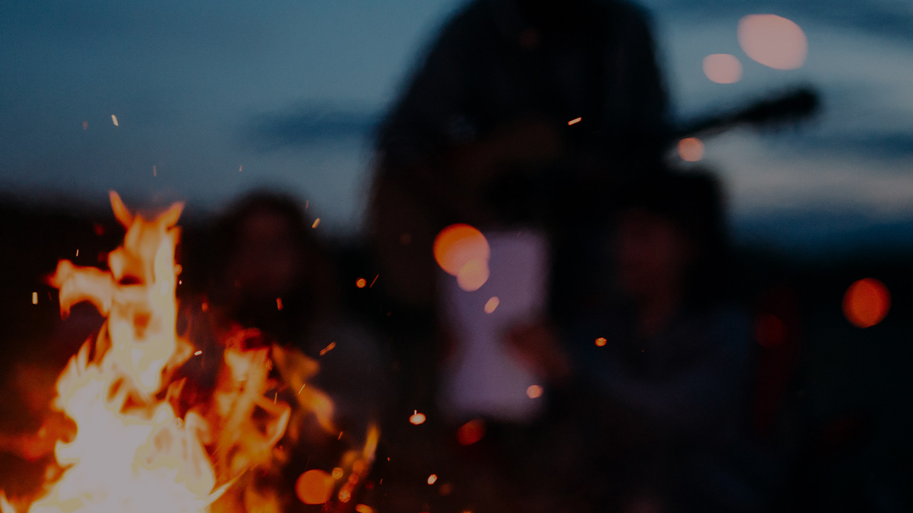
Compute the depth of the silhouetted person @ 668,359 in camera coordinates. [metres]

1.154 metres.

